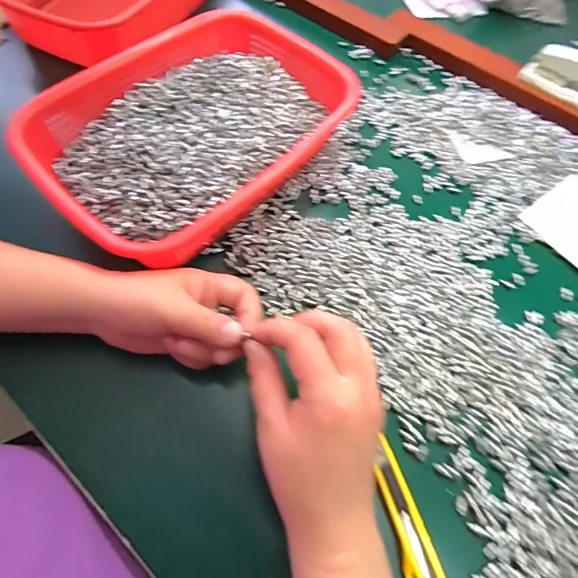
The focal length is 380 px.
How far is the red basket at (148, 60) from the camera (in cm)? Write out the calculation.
Edge pixels: (65, 217), (295, 33)
True size ≈ 28.7 cm
Apparent size = √((295 - 65)² + (217 - 33)²) = 295 px
Depth = focal length × true size / apparent size = 380 × 28.7 / 295 = 37.0 cm
